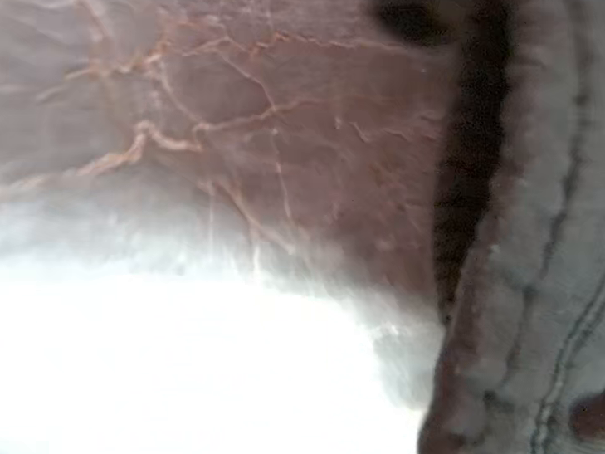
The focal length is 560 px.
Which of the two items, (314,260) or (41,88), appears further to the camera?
(314,260)

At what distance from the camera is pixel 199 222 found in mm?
154

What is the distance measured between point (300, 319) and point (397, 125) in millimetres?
58

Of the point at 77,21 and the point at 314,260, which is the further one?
the point at 314,260

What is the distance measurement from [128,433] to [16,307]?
41mm

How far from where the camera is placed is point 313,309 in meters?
0.165

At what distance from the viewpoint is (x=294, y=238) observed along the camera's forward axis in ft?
0.522

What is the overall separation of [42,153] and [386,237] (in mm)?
84

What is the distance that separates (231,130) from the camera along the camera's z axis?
0.490ft

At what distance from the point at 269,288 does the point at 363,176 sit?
0.038 metres

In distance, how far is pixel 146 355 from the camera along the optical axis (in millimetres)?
161

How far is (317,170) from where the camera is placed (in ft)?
0.509

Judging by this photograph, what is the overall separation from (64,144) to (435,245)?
97 millimetres

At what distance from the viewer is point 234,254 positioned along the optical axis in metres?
0.158

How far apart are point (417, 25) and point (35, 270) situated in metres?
0.108

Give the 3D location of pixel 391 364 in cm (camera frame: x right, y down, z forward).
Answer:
(2.9, 4.0, 17.5)

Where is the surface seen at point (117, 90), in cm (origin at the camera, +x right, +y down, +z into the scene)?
(-3.9, -3.0, 14.3)

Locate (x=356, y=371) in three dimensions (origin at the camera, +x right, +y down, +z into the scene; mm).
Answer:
(18, 41, 173)

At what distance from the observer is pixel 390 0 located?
146 millimetres

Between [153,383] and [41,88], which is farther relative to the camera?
[153,383]

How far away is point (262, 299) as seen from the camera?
162 millimetres
